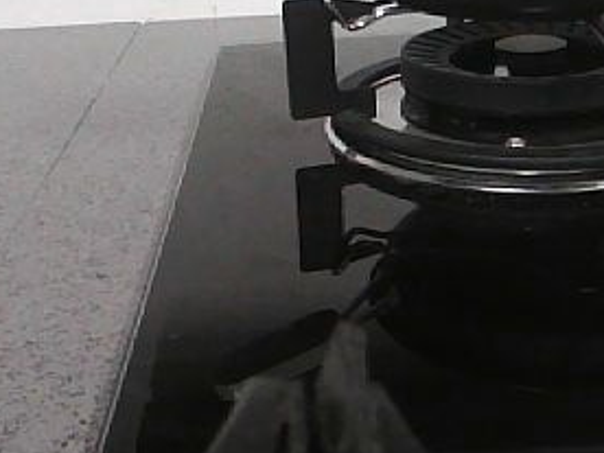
Give the depth of pixel x=493, y=307 relative to the camera. Answer in centimeters. No need to be exact.
32

Which one is farther, camera-wise: pixel x=75, y=5 or pixel x=160, y=287?
pixel x=75, y=5

For pixel x=51, y=47 and pixel x=1, y=215, which is farther from the camera?
pixel x=51, y=47

Farther one, pixel x=473, y=154 or pixel x=97, y=414?
pixel x=473, y=154

Kindly provide the distance between pixel x=75, y=5 and pixel x=493, y=307. Answer in centimeters. No need to be exact.
49

